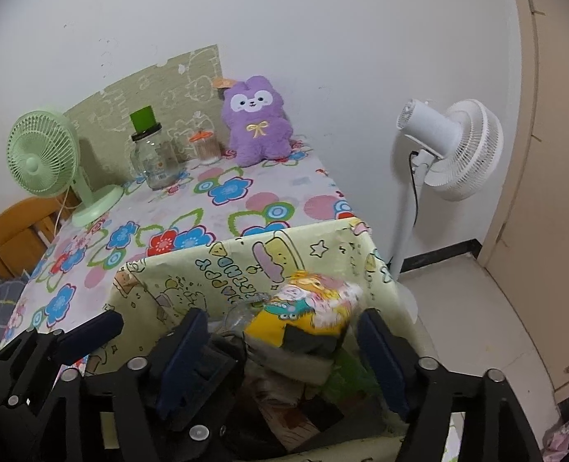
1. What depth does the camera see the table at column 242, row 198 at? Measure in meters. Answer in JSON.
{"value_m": 0.417}
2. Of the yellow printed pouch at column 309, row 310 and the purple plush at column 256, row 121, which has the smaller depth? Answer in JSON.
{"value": "yellow printed pouch"}
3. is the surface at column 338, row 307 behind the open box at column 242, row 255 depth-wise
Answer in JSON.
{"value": false}
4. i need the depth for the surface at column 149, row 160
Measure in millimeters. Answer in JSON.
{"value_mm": 474}
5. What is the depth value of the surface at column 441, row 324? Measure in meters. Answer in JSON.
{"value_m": 0.867}
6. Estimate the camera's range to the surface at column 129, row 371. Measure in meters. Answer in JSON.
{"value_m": 0.063}
